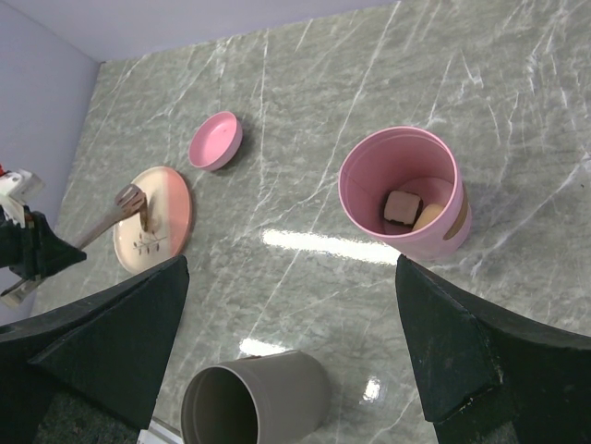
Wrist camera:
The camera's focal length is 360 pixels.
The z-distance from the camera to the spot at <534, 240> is 394 mm.
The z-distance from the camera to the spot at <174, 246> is 646 mm.
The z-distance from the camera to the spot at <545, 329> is 77 mm.
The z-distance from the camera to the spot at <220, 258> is 601 mm.
